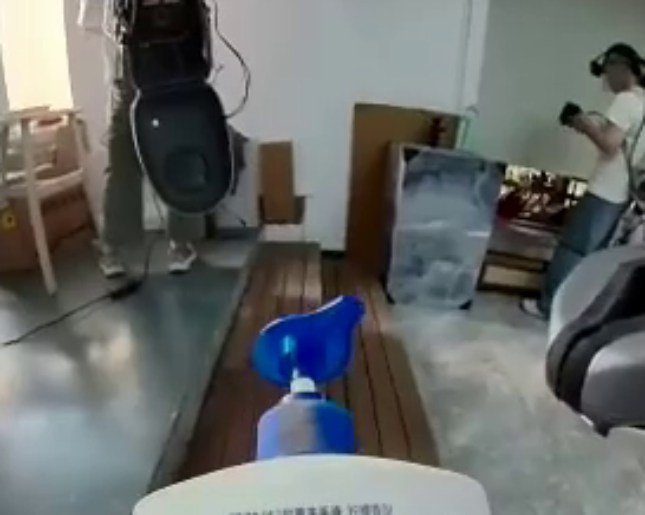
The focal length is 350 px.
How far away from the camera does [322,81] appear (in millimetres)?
2251

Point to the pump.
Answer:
(303,346)

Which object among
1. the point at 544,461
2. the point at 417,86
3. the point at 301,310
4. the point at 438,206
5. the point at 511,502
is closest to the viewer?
the point at 511,502

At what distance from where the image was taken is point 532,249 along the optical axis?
2.501 metres

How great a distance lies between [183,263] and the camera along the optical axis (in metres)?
1.726

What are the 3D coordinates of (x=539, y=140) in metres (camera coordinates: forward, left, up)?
(2.409, -1.517, 0.902)

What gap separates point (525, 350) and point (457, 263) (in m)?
0.623

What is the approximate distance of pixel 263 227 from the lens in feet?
8.038

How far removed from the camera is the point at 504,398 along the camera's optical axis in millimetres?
1358

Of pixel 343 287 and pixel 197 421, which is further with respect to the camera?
pixel 343 287

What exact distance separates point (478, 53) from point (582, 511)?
2.513 metres

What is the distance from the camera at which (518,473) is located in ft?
3.215

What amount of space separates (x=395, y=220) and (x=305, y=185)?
75.6cm

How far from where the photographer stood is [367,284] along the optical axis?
85.09 inches

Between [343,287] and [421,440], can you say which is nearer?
[421,440]

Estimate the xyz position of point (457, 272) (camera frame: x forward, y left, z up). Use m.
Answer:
(2.046, -0.783, -0.067)

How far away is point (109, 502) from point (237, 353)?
749mm

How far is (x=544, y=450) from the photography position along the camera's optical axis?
1083mm
